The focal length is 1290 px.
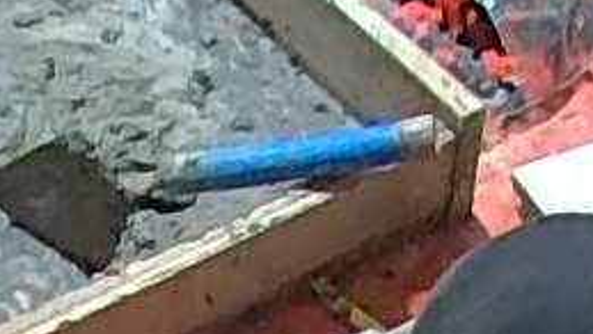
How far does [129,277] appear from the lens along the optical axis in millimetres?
764

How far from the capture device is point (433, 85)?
89.4 centimetres

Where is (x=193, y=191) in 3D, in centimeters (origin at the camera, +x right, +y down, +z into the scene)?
(-6.9, 1.6, 85.8)

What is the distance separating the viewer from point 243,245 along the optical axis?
806mm

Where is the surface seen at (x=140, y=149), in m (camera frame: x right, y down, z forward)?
(-0.115, -0.013, 0.945)

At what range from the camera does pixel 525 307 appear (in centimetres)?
32.7

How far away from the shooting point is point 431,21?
3.417ft

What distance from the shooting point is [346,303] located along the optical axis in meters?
0.89

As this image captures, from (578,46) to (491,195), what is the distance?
0.586 feet

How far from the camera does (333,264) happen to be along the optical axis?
34.23 inches

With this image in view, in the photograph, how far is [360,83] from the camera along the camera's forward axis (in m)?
0.95

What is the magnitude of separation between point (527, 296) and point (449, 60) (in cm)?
71.5

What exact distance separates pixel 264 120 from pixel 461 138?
19.1 cm

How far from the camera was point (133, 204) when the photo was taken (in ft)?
2.83

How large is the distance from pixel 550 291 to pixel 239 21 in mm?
743

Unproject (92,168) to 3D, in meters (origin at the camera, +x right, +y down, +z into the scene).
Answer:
(-0.136, 0.001, 0.854)
